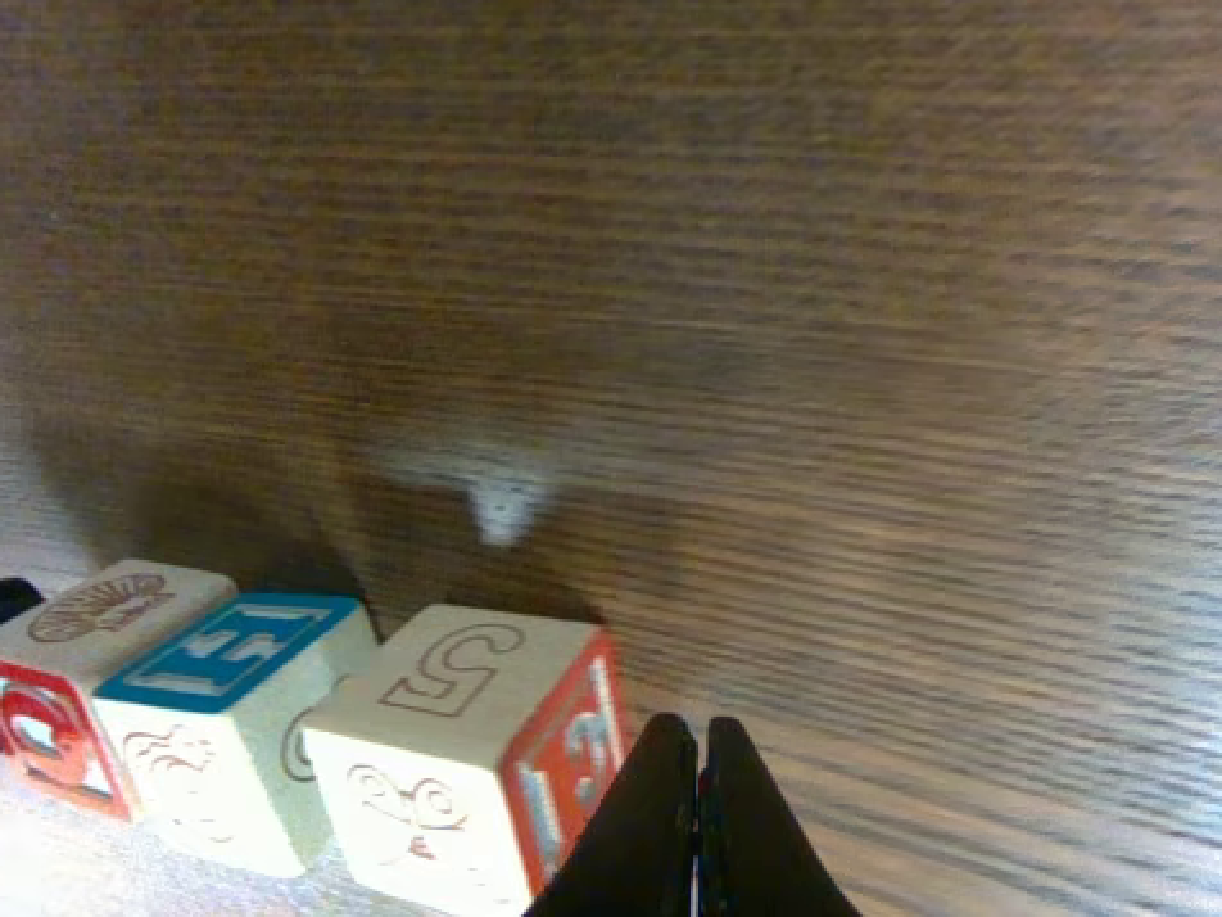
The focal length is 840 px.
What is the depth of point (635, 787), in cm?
7.4
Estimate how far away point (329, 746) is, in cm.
10.5
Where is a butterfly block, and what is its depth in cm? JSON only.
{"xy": [39, 661], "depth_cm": 12.8}
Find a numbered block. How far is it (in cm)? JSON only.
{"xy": [198, 710], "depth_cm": 11.6}
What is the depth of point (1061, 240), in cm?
8.1
